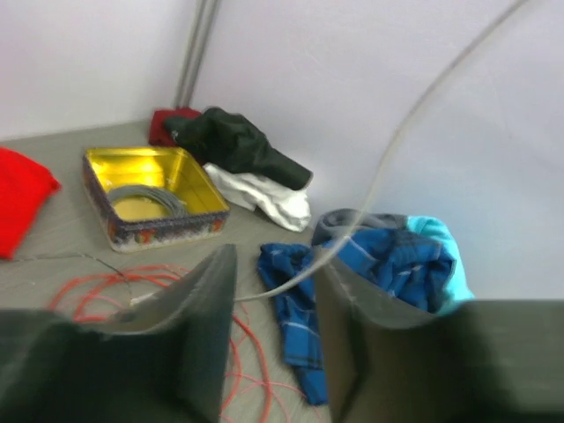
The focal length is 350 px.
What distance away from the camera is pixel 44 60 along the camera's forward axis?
0.504 meters

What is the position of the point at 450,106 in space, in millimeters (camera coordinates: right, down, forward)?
(268, -171, 548)

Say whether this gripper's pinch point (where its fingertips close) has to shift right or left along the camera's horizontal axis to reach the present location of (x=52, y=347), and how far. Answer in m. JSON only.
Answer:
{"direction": "left", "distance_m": 0.019}

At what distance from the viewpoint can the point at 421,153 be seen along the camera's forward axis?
23.24 inches

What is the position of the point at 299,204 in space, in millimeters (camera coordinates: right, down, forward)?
(30, -17, 630)

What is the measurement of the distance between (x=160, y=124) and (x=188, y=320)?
675 mm

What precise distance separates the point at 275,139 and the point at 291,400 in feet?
1.606

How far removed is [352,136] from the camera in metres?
0.638

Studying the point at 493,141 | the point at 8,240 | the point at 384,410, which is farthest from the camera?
the point at 493,141

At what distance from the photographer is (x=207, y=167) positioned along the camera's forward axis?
0.592 meters

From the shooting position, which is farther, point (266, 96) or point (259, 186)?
point (266, 96)

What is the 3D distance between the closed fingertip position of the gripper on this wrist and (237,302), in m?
0.335

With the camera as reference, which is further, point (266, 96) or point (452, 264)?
point (266, 96)

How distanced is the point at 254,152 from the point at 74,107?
1.062ft

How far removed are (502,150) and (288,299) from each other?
0.403 meters

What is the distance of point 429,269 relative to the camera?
0.462m

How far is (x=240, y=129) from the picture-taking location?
0.548 metres

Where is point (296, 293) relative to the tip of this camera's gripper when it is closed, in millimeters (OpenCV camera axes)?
(22, 89, 315)

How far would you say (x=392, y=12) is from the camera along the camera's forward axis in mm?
544

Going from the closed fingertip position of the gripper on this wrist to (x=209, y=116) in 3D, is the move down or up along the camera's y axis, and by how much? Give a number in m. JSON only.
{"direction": "up", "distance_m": 0.172}

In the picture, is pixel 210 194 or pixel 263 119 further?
pixel 263 119

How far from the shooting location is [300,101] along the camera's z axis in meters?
0.664

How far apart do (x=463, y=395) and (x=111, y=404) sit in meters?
0.043

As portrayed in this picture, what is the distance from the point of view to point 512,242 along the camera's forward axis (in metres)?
0.567

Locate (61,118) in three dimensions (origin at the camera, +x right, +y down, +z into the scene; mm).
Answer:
(-376, -161, 581)

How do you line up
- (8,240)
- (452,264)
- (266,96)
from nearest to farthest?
1. (8,240)
2. (452,264)
3. (266,96)

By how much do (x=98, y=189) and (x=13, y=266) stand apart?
135 mm
